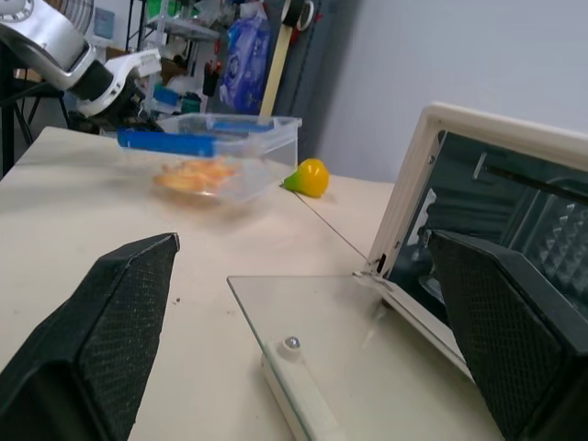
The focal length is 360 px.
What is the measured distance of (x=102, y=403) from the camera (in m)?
0.06

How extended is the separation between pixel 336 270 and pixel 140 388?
0.34m

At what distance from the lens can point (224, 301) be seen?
0.30 meters

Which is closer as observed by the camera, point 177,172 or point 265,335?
point 265,335

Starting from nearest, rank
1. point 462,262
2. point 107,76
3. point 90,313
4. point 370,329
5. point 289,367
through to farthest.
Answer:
point 90,313 < point 462,262 < point 289,367 < point 370,329 < point 107,76

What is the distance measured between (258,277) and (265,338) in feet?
0.29

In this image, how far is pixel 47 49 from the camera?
0.37 metres

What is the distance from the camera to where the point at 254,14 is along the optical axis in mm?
1188

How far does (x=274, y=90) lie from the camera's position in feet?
3.65

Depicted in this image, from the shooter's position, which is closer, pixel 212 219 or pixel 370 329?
pixel 370 329

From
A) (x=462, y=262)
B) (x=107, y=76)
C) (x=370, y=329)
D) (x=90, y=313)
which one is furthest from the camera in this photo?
(x=107, y=76)

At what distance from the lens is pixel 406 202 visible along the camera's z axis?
321mm

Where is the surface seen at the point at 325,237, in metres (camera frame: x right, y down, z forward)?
(0.050, 0.024, 0.494)

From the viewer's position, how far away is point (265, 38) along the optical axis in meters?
1.16

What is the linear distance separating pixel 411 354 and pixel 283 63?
38.67 inches

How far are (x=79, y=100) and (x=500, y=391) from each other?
0.50m

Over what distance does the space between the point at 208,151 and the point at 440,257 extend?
0.33 m

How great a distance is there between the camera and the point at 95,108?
1.420ft

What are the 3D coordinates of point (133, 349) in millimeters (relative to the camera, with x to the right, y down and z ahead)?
(-31, 26, 72)

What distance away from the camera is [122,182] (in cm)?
48.2

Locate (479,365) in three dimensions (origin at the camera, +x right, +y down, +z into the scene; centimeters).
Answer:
(4.0, 3.0, 7.6)

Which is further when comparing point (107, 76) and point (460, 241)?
point (107, 76)
